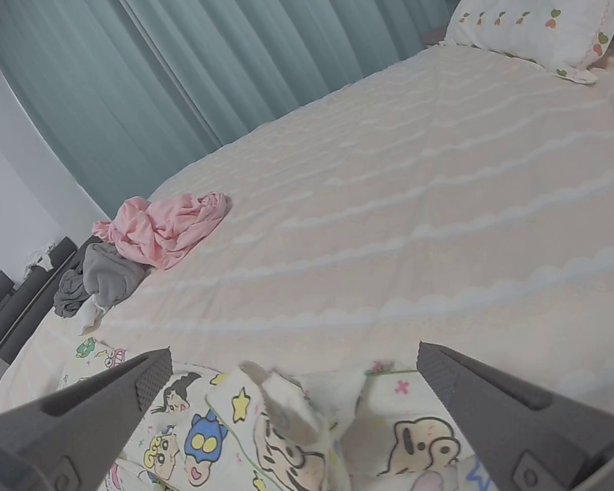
depth from camera for pixel (66, 201)
about 185.5 cm

depth from camera for pixel (98, 356)
about 33.5 cm

depth from camera for pixel (370, 450)
about 12.4 cm

depth from camera for pixel (493, 346)
about 15.0 cm

depth from camera for pixel (254, 312)
about 28.4 cm

